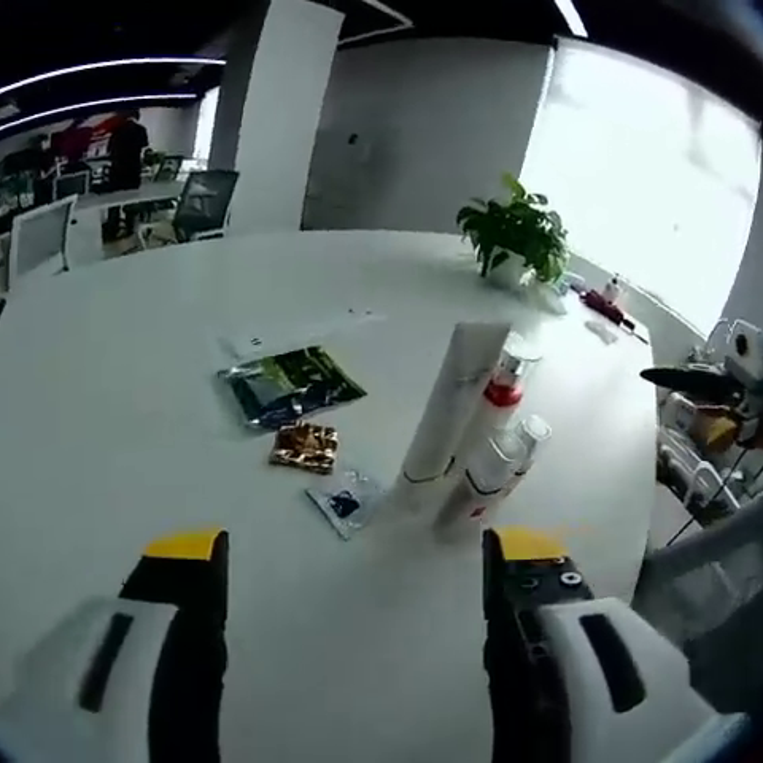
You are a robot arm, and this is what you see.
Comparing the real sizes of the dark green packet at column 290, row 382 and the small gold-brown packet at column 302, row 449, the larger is the dark green packet.
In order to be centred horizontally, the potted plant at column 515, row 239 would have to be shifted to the left.
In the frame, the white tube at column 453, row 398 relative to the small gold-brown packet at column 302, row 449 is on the right.
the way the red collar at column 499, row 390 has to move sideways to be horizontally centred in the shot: left.
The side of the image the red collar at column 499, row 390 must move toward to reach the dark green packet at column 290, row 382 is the left.
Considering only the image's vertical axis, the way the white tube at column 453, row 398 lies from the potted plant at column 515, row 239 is down.
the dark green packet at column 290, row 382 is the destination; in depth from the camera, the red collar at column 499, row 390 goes farther
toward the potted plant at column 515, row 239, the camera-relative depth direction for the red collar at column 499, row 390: farther
